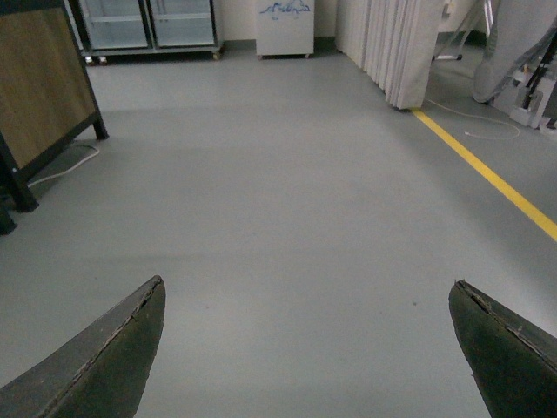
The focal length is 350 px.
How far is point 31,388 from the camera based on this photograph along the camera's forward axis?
0.060 metres

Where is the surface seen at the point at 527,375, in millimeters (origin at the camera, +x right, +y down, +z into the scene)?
(52, 34, 72)

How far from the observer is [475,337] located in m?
0.087

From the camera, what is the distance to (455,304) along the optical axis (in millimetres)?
96

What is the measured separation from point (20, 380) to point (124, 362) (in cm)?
1.9

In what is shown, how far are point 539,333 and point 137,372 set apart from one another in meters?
0.092

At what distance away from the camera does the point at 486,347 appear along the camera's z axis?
83 millimetres

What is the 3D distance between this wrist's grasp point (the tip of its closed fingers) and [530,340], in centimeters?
5.3

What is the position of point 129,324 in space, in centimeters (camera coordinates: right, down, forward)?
(-3.4, 2.5, 7.8)

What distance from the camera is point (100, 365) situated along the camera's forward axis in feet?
0.225

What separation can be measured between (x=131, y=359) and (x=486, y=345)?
3.32 inches

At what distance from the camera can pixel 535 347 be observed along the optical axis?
0.070 metres

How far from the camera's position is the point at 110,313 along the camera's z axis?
0.261 ft

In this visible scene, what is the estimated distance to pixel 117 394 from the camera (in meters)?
0.075

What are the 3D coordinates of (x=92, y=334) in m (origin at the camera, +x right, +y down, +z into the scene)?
(-0.040, 0.026, 0.073)

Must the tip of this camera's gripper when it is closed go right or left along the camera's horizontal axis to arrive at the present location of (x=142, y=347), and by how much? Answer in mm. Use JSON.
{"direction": "left", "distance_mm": 41}

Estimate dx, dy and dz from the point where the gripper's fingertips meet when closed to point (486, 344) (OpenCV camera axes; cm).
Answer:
(4.2, 0.9, -1.7)

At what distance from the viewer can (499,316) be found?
8.0cm

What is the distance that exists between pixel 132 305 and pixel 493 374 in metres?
0.087
